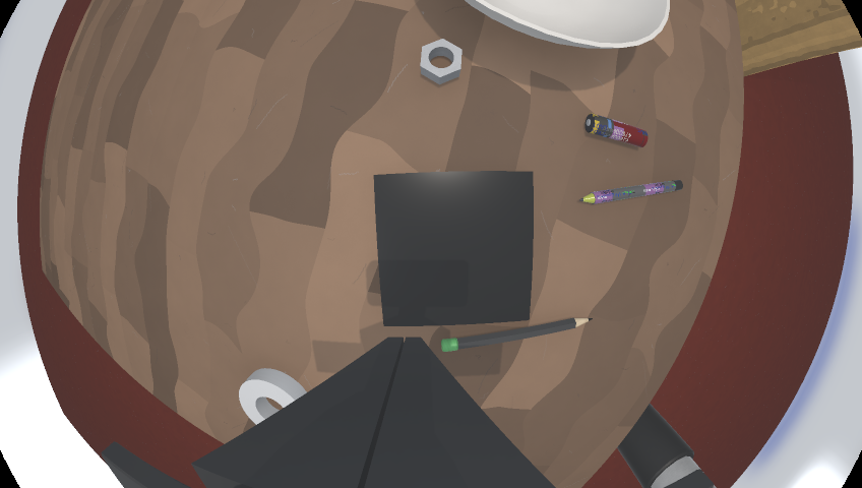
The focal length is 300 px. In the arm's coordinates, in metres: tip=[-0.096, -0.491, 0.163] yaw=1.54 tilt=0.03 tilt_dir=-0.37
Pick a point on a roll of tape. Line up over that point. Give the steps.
Roll of tape: at (268, 387)
Spot straight below the gripper: (417, 285)
Error right in the picture ≈ -0.123 m
Error up in the picture ≈ -0.087 m
Picture right, in the arm's axes = (cos(yaw), sin(yaw)) = (cos(1.54), sin(1.54)) = (0.031, 1.000)
Picture up, in the arm's axes = (-sin(yaw), cos(yaw)) = (-1.000, 0.031)
Move = error right × picture right + error up × picture up = -0.123 × (0.031, 1.000) + (-0.087) × (-1.000, 0.031) = (0.083, -0.126) m
Goal = tip + move = (-0.096, -0.491) + (0.083, -0.126) = (-0.013, -0.617) m
Distance to move = √(0.083² + (-0.126)²) = 0.151 m
Lined up before moving (within 0.02 m)? 0.151 ≥ 0.02, so no
